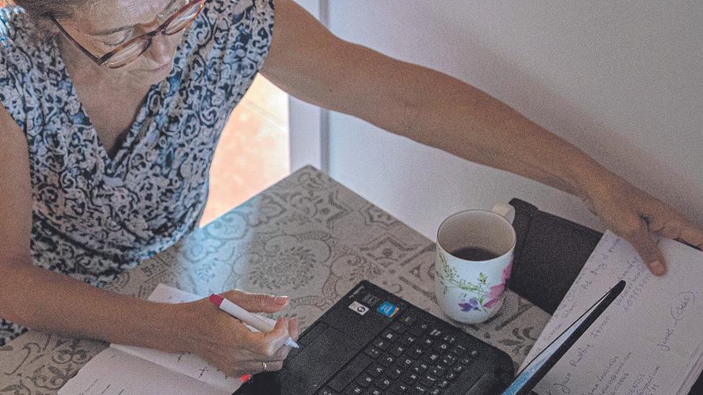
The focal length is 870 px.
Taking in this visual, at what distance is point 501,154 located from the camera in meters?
1.19

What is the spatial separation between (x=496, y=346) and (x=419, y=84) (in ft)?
1.28

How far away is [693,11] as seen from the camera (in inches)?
38.8

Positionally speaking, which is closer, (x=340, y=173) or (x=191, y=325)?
(x=191, y=325)

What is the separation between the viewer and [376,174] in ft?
5.35

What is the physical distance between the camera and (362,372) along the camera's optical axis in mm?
997

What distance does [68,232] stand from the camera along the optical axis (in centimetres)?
133

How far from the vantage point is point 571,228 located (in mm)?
1119

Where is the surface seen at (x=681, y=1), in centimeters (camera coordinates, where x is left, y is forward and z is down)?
(-37, 99, -22)

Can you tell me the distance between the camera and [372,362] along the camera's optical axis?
1.01 m

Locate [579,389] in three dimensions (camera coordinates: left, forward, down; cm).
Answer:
(-26, 100, 22)

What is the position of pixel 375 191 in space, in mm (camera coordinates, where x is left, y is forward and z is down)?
(-45, 1657, -12)

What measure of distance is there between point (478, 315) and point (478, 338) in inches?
1.3

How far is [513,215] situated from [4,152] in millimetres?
666

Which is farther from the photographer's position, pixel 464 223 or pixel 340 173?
pixel 340 173

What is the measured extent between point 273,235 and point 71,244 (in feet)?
1.16

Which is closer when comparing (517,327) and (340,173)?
(517,327)

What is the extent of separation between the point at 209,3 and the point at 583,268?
63cm

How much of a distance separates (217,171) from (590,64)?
1.68 metres

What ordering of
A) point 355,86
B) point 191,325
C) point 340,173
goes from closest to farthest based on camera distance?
point 191,325 < point 355,86 < point 340,173

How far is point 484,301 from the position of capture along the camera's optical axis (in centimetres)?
105

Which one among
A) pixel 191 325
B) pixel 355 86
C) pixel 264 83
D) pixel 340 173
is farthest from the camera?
pixel 264 83

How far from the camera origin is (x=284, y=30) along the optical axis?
50.3 inches
